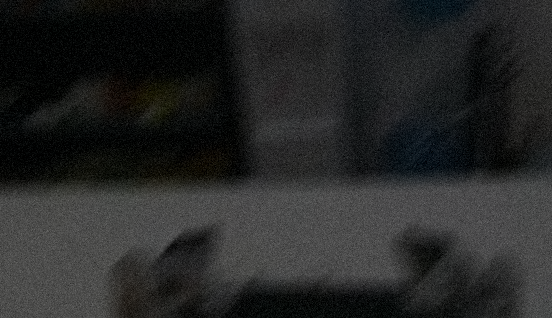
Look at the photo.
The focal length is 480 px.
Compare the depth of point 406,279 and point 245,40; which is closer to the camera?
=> Point 406,279
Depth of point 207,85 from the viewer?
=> 1.66 m
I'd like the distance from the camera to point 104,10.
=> 1.43 m
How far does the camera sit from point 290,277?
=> 0.40 m
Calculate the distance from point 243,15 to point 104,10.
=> 0.46 m
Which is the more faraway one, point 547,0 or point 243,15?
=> Point 547,0
